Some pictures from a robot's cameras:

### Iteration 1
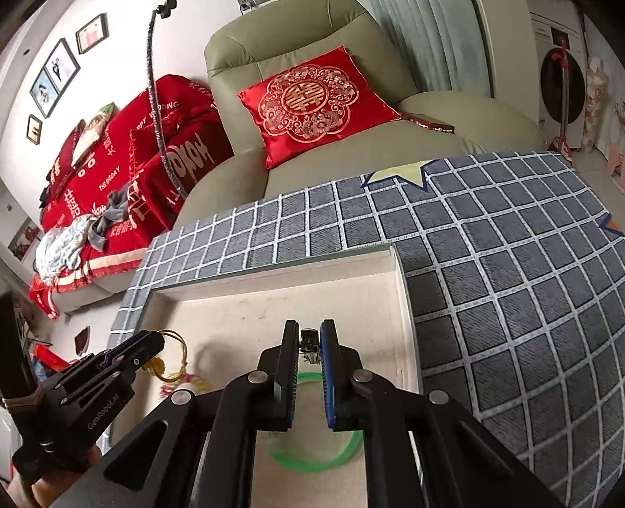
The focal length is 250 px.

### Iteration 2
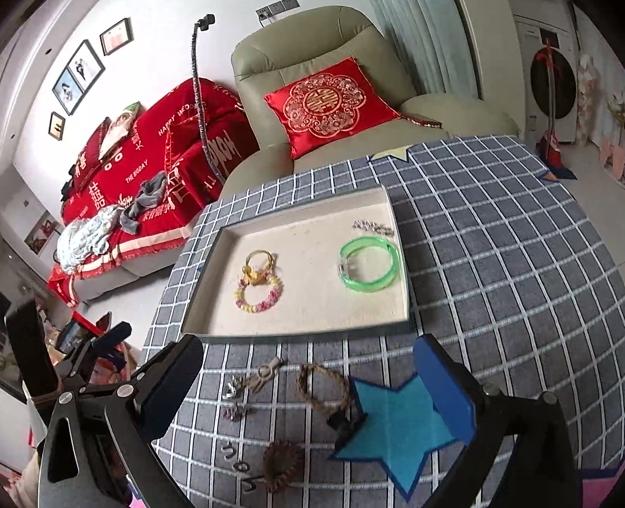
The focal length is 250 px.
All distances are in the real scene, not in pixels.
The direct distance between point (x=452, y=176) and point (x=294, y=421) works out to 40.5cm.
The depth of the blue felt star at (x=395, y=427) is 17.4cm.
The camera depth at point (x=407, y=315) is 20.6cm.
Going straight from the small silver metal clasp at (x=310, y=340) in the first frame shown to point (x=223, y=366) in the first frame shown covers 12.7cm.
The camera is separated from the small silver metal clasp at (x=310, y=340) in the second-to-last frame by 12.3cm.
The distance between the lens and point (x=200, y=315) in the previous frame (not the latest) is 25.4cm.
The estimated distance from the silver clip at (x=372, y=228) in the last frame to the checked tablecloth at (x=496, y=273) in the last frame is 17.2cm.
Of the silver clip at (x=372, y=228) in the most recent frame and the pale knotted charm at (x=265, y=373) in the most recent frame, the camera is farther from the silver clip.
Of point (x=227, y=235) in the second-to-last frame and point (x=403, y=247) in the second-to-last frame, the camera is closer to point (x=403, y=247) in the second-to-last frame.
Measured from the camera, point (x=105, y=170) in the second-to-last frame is 119.4cm away.
